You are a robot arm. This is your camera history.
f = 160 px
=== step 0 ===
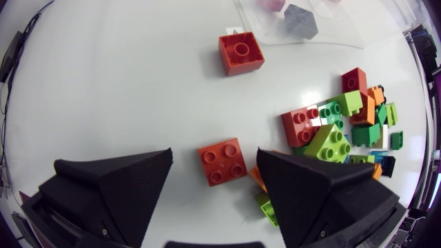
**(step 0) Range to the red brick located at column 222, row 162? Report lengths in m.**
0.112m

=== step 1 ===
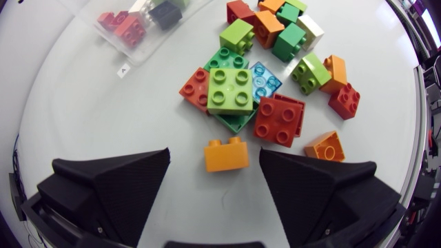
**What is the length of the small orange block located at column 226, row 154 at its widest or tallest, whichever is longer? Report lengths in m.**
0.032m

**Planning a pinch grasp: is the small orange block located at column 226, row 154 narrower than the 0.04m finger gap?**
yes

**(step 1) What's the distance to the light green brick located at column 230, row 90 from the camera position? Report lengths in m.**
0.108m

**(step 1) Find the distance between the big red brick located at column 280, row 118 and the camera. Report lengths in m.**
0.104m

